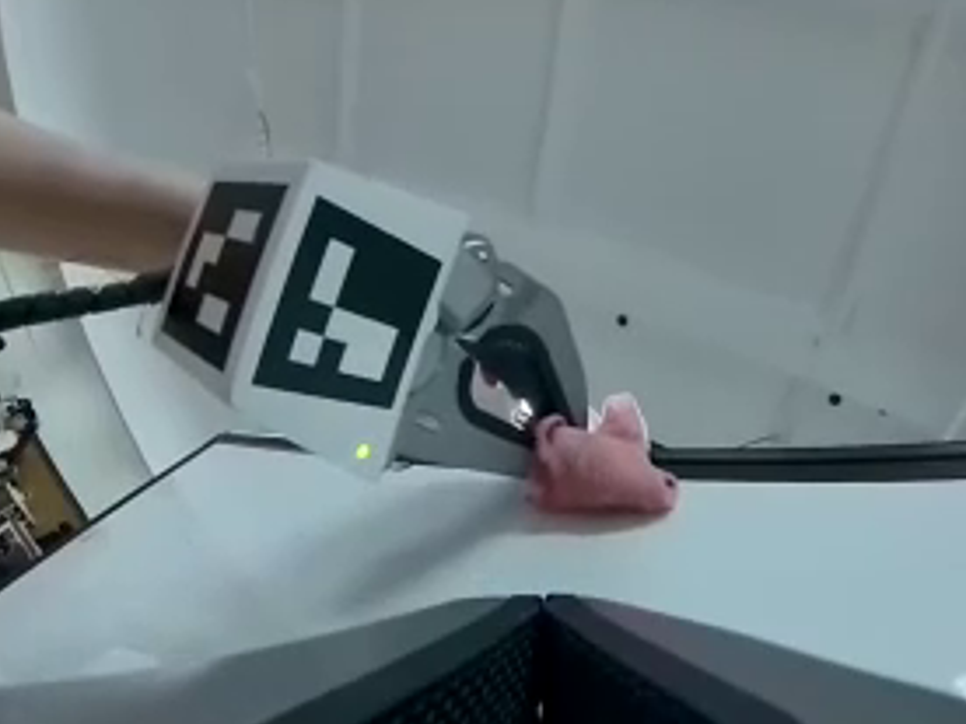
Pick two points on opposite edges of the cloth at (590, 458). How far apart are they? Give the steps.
True size ≈ 5.8 cm
Edges: (533, 458), (652, 458)
Size in pixels = 652 - 533 = 119 px
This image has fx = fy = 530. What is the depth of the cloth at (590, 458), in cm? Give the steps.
Depth = focal length × true size / size in pixels = 530 × 5.8 / 119 = 25.8 cm
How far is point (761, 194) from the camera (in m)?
2.013
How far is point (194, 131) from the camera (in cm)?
328.8
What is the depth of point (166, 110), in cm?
311.1
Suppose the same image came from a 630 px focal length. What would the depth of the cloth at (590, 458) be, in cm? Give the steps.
Depth = focal length × true size / size in pixels = 630 × 5.8 / 119 = 30.7 cm
